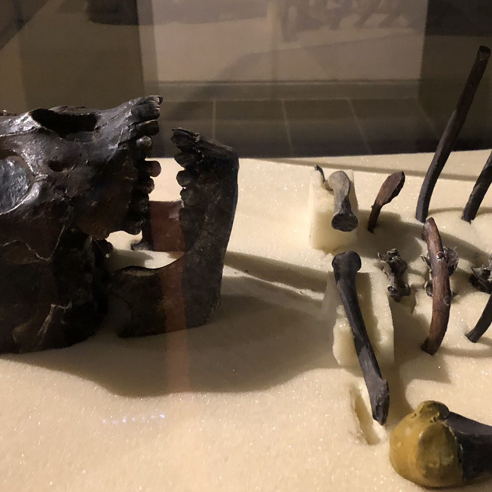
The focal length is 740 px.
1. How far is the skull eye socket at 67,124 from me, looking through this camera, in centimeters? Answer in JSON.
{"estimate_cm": 42.2}
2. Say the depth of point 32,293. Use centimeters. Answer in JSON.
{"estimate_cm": 39.9}
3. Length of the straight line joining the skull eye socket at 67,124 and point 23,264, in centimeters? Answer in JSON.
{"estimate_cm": 8.6}
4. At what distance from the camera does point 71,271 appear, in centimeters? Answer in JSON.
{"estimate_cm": 40.9}
